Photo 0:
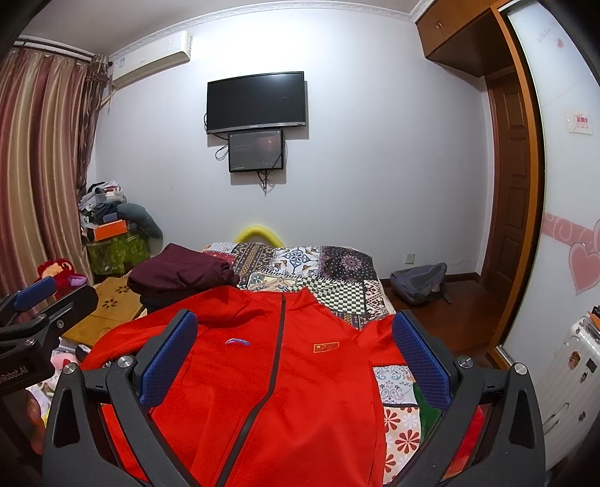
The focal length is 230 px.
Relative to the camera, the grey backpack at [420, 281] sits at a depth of 1.51 meters.
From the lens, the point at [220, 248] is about 0.99 meters away.
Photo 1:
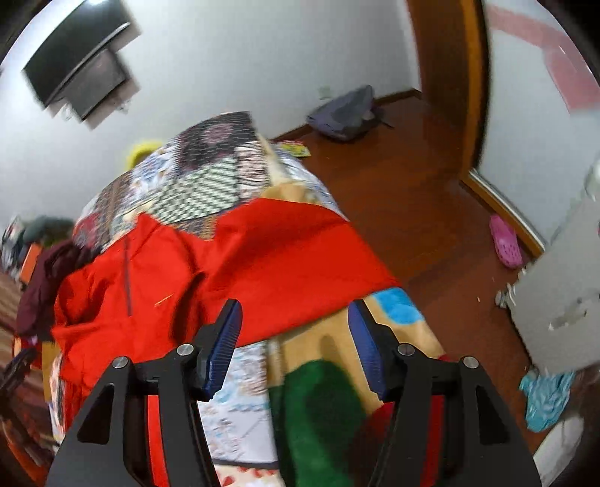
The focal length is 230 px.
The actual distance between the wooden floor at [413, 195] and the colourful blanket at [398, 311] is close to 0.93 meters.
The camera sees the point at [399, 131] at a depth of 1.24 meters.
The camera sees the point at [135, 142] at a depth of 1.10 meters.
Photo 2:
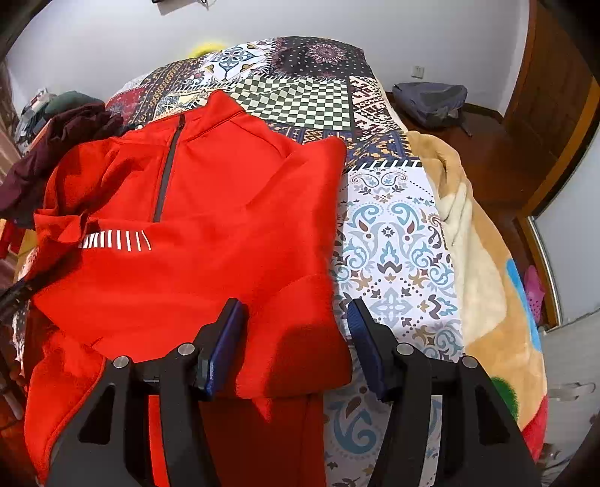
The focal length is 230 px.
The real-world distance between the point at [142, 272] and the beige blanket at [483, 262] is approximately 0.29 meters.
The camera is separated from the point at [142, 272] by 0.16 meters.
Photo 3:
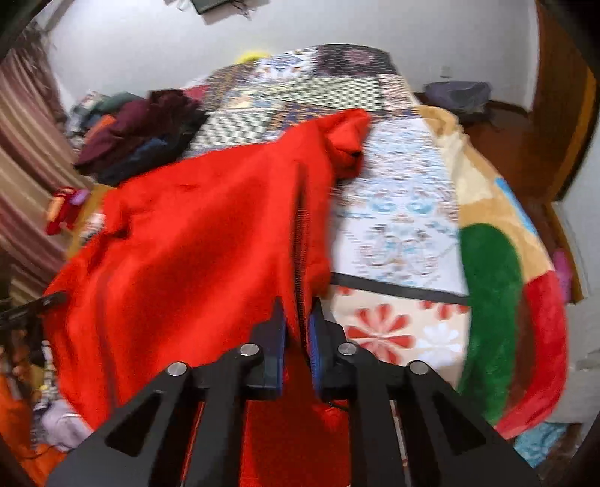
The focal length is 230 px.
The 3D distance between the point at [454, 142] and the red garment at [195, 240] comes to 0.33 meters.
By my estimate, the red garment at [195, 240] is 0.15 meters from the camera.
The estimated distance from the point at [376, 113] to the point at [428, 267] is 0.41 meters.
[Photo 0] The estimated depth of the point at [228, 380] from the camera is 0.38 meters.
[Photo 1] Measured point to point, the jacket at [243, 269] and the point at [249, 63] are 1.39 meters apart.
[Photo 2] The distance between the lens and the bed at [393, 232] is 0.14 meters.
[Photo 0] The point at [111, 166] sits 1.59 meters from the camera.
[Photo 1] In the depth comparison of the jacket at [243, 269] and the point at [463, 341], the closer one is the jacket at [243, 269].
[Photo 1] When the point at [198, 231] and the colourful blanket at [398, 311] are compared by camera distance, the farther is the point at [198, 231].
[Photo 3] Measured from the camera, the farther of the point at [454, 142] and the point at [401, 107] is the point at [401, 107].
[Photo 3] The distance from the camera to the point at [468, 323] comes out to 0.10 meters.
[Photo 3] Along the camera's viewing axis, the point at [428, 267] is 0.12 meters out.
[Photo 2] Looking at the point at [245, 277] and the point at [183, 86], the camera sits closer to the point at [245, 277].
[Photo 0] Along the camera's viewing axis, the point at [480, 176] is 1.52 meters out.
